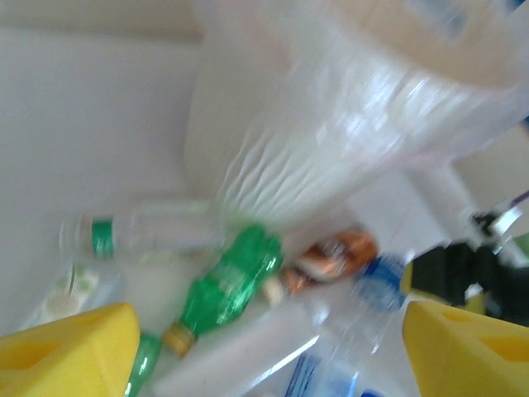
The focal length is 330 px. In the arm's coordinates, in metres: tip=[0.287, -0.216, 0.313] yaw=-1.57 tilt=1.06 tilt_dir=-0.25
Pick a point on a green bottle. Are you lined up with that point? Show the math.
Green bottle: at (231, 281)
Spot straight below the gripper: (162, 374)
Gap right in the image ≈ 0.054 m
Gap up in the image ≈ 0.084 m
Image right, in the arm's axes = (cos(yaw), sin(yaw)) = (cos(-1.57), sin(-1.57)) = (0.001, -1.000)
Image up, in the arm's axes = (-sin(yaw), cos(yaw)) = (1.000, 0.001)
Move = gap right × image right + gap up × image up = 0.054 × (0.001, -1.000) + 0.084 × (1.000, 0.001) = (0.084, -0.054) m
New position = tip + move = (0.287, -0.216) + (0.084, -0.054) = (0.371, -0.270) m
Length of the move = √(0.084² + (-0.054)²) = 0.100 m
Lined up (within 0.02 m)? 0.100 ≥ 0.02, so no
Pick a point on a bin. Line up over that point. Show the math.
Bin: at (273, 165)
Spot straight below the gripper: (162, 374)
Gap right in the image ≈ 0.054 m
Gap up in the image ≈ 0.155 m
Image right, in the arm's axes = (cos(yaw), sin(yaw)) = (cos(-1.57), sin(-1.57)) = (0.001, -1.000)
Image up, in the arm's axes = (-sin(yaw), cos(yaw)) = (1.000, 0.001)
Move = gap right × image right + gap up × image up = 0.054 × (0.001, -1.000) + 0.155 × (1.000, 0.001) = (0.155, -0.054) m
New position = tip + move = (0.287, -0.216) + (0.155, -0.054) = (0.442, -0.270) m
Length of the move = √(0.155² + (-0.054)²) = 0.164 m
Lined up already (within 0.02 m)? 0.164 ≥ 0.02, so no
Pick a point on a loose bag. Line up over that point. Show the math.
Loose bag: at (397, 91)
Spot straight below the gripper: (162, 374)
Gap right in the image ≈ 0.079 m
Gap up in the image ≈ 0.129 m
Image right, in the arm's axes = (cos(yaw), sin(yaw)) = (cos(-1.57), sin(-1.57)) = (0.001, -1.000)
Image up, in the arm's axes = (-sin(yaw), cos(yaw)) = (1.000, 0.001)
Move = gap right × image right + gap up × image up = 0.079 × (0.001, -1.000) + 0.129 × (1.000, 0.001) = (0.129, -0.079) m
New position = tip + move = (0.287, -0.216) + (0.129, -0.079) = (0.416, -0.295) m
Length of the move = √(0.129² + (-0.079)²) = 0.151 m
Lined up already (within 0.02 m)? 0.151 ≥ 0.02, so no
